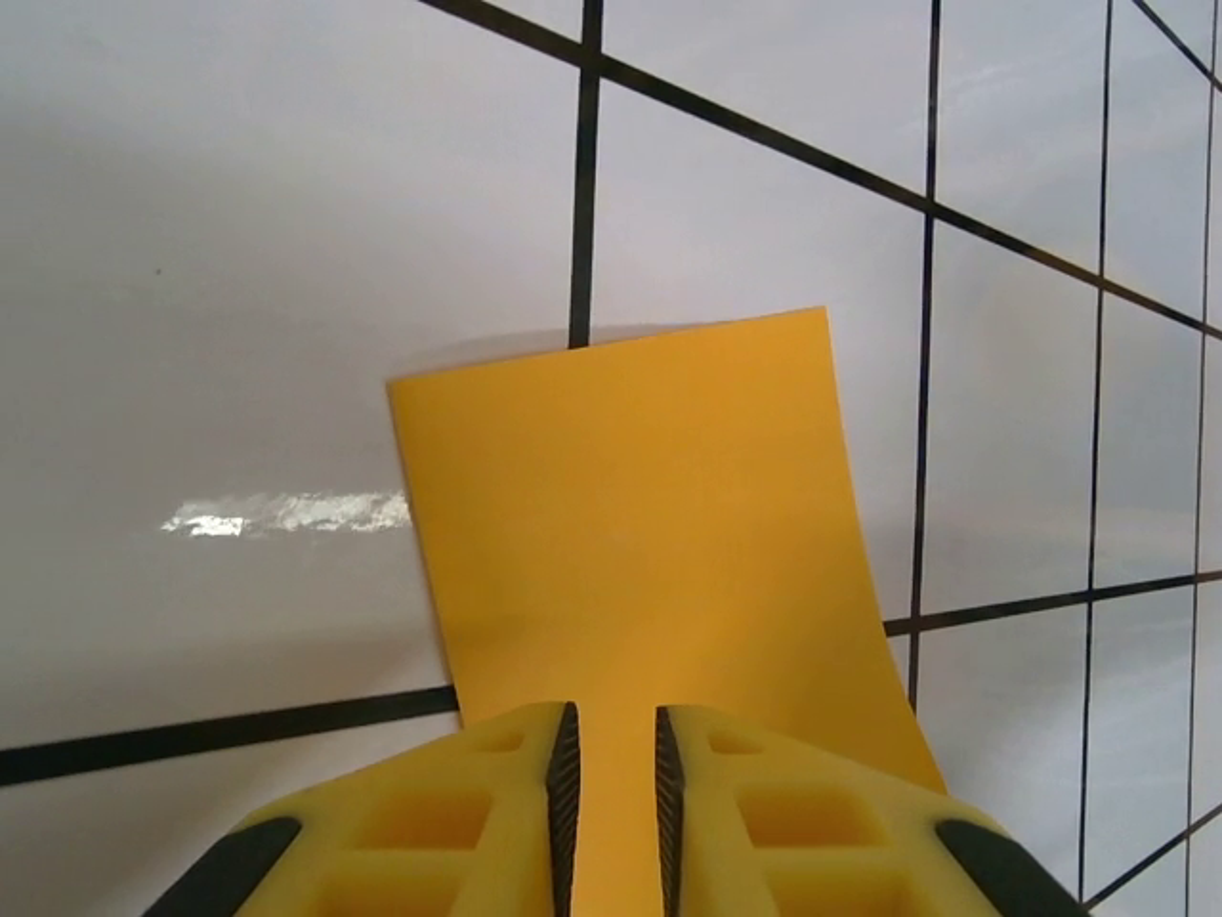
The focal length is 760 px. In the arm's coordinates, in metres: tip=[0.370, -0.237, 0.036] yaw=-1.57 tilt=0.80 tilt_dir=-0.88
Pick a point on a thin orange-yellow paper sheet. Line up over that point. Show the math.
Thin orange-yellow paper sheet: at (634, 511)
Spot straight below the gripper: (510, 690)
Gap right in the image ≈ 0.024 m
Gap up in the image ≈ 0.027 m
Image right, in the arm's axes = (cos(yaw), sin(yaw)) = (cos(-1.57), sin(-1.57)) = (0.001, -1.000)
Image up, in the arm's axes = (-sin(yaw), cos(yaw)) = (1.000, 0.001)
Move = gap right × image right + gap up × image up = 0.024 × (0.001, -1.000) + 0.027 × (1.000, 0.001) = (0.027, -0.024) m
Goal = tip + move = (0.370, -0.237) + (0.027, -0.024) = (0.397, -0.261) m
Length of the move = √(0.027² + (-0.024)²) = 0.036 m
Lined up to begin with (within 0.02 m)? 0.036 ≥ 0.02, so no
